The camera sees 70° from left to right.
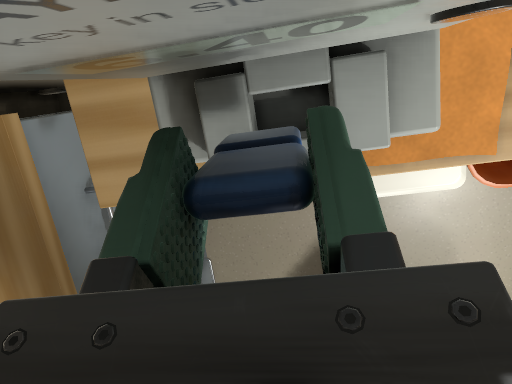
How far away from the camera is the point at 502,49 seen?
0.353m

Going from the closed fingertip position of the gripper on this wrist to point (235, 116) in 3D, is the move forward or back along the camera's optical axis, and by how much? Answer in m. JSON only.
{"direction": "forward", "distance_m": 0.068}

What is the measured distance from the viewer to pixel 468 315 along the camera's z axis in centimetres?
5.8

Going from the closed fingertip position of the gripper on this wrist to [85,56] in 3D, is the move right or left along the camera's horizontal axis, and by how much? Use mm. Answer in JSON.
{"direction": "left", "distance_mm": 35}

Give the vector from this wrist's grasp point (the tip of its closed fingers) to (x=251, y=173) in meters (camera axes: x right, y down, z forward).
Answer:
(0.000, 0.006, -0.025)

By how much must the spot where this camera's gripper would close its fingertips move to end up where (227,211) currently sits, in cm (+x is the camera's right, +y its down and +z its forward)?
(-0.7, 1.7, -2.4)

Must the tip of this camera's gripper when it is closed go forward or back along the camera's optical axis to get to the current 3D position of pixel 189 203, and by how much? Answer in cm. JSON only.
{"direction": "back", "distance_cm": 2.3}

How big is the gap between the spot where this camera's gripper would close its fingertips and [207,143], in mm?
80

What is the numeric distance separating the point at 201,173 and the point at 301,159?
0.031 metres

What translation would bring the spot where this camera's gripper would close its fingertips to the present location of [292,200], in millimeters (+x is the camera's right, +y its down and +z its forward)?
(11, 14, -27)

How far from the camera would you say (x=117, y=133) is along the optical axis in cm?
42.2

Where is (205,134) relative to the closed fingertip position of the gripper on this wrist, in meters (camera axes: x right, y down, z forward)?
(-0.027, -0.020, 0.073)

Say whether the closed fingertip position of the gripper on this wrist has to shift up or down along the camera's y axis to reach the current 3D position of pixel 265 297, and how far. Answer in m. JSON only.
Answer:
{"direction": "down", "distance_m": 0.030}

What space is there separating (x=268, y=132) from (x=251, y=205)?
0.206 feet

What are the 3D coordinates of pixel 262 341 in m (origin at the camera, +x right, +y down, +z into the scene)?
(0.001, 0.025, 0.060)

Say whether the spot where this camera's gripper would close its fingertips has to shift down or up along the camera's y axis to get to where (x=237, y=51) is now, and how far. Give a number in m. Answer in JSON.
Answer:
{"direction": "up", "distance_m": 0.036}

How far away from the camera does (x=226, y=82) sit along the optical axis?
7.64 inches

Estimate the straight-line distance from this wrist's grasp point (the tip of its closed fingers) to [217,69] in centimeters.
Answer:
10.7

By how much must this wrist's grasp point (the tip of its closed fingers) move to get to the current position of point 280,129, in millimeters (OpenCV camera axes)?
(12, -16, 33)

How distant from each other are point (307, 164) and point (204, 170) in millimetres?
32
